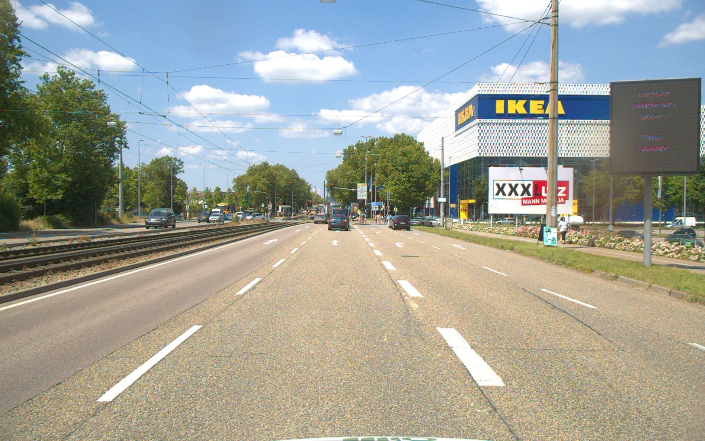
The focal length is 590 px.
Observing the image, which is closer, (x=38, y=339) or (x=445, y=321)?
(x=38, y=339)

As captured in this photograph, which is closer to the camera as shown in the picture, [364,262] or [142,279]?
[142,279]

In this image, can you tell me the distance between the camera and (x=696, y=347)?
285 inches

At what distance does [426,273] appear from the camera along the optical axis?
15984 millimetres

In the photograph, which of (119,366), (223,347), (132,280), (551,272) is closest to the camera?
(119,366)

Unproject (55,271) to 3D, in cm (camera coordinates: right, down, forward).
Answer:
(-721, 124, 1415)

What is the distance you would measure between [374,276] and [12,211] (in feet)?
139

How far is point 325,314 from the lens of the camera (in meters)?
9.05

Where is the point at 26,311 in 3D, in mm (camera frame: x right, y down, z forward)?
(-4926, 1342, 8797)

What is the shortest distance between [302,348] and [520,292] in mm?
6799

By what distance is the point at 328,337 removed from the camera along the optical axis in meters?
7.31

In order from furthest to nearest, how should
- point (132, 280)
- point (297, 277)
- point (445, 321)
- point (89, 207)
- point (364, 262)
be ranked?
point (89, 207) > point (364, 262) > point (297, 277) > point (132, 280) > point (445, 321)

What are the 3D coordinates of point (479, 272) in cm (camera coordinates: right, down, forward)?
(344, 150, 1685)

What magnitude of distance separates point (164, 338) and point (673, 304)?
930 cm

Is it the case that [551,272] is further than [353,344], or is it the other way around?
[551,272]

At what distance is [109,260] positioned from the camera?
686 inches

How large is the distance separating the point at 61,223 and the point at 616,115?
51.8 meters

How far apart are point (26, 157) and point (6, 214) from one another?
17352mm

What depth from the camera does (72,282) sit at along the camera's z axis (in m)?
12.0

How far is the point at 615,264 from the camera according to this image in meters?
18.2

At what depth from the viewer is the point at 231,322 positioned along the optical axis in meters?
8.30

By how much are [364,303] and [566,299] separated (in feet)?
13.7

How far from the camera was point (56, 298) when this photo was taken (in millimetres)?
10185
